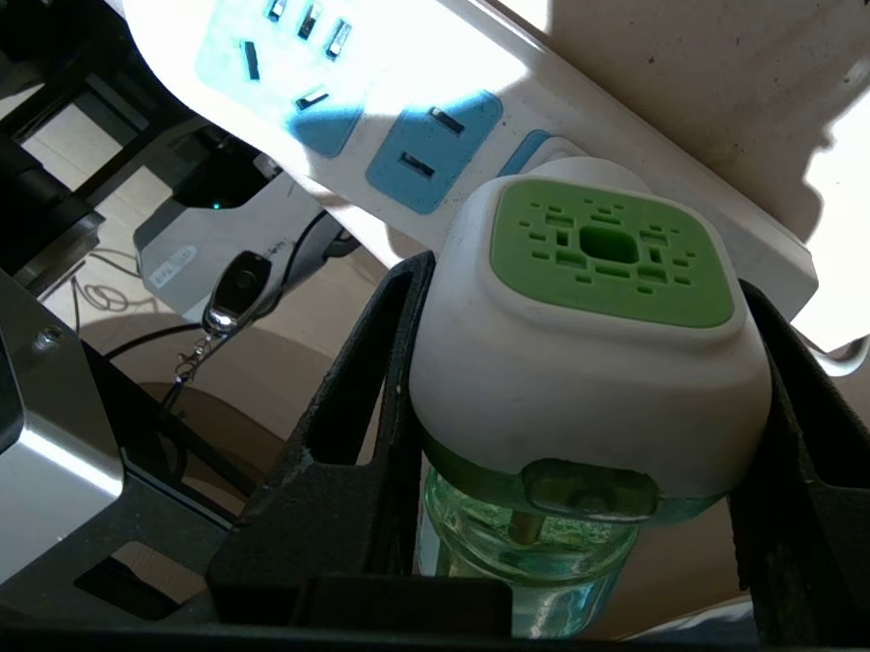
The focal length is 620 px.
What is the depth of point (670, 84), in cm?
15.6
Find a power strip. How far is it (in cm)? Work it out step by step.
Pixel: (339, 57)
Edge pixels: (400, 231), (531, 38)
Apparent span = √((531 - 400)² + (231 - 38)²) = 233 px
Real span ≈ 5.7 cm
Depth = focal length · real span / apparent span = 620 · 5.7 / 233 = 15.2 cm
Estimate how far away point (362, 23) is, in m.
0.14
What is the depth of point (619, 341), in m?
0.08
